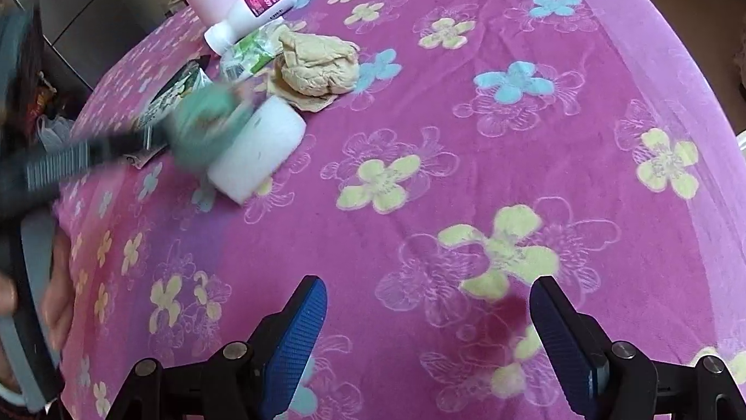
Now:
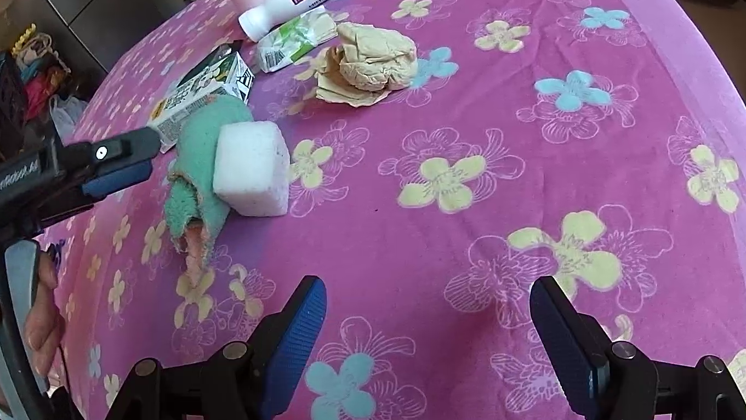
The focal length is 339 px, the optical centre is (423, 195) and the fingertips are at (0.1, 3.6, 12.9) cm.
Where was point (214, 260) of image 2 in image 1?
[181, 268]
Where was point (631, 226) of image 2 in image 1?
[570, 218]
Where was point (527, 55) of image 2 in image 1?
[470, 49]
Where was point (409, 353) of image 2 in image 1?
[345, 351]
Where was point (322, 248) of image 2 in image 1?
[270, 252]
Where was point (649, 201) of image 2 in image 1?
[592, 191]
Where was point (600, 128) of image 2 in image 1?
[540, 117]
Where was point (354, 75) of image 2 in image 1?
[295, 80]
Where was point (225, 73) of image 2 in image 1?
[189, 89]
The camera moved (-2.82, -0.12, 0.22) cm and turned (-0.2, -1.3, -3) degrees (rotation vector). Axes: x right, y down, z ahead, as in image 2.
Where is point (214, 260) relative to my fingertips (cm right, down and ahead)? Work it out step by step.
In image 1: (181, 268)
Lens distortion: too large to triangulate
Estimated depth ≈ 18.4 cm
Right of the camera ≈ -13.4 cm
Down from the camera ≈ 4.2 cm
From the fingertips = (right, down, depth) - fingertips = (-13.4, 4.2, 18.4) - (0.1, 3.6, 12.9) = (-13.5, 0.6, 5.5) cm
Between the fingers? no
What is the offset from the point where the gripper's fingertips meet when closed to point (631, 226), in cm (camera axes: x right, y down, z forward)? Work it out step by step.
In image 1: (570, 218)
Lens distortion: too large to triangulate
Estimated depth ≈ 13.2 cm
Right of the camera ≈ 9.4 cm
Down from the camera ≈ 1.4 cm
From the fingertips = (right, down, depth) - fingertips = (9.4, 1.4, 13.2) - (0.1, 3.6, 12.9) = (9.3, -2.2, 0.3) cm
Between the fingers? no
